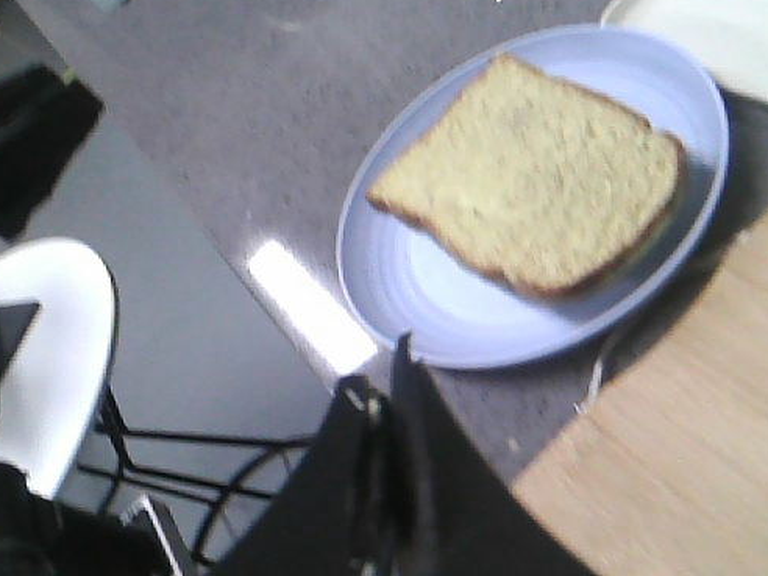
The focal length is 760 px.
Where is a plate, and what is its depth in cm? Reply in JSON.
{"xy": [403, 284], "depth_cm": 42.6}
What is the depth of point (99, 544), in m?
0.454
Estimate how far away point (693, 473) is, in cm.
27.7
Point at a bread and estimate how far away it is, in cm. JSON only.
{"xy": [539, 180], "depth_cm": 36.0}
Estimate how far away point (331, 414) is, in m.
0.098
